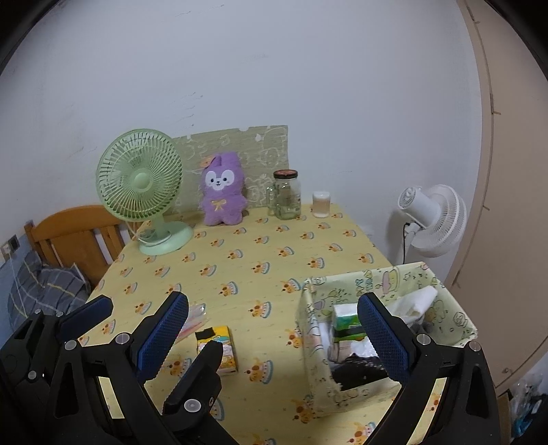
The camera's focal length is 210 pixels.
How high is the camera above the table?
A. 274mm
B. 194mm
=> A
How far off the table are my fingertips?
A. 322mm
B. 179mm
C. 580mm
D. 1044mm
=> B
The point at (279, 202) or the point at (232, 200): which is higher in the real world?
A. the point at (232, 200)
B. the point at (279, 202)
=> A
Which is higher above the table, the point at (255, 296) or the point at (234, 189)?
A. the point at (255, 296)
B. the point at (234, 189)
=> B
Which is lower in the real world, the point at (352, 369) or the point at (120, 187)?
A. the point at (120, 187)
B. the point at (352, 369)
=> B
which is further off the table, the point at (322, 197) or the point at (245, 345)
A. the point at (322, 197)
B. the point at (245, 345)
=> A
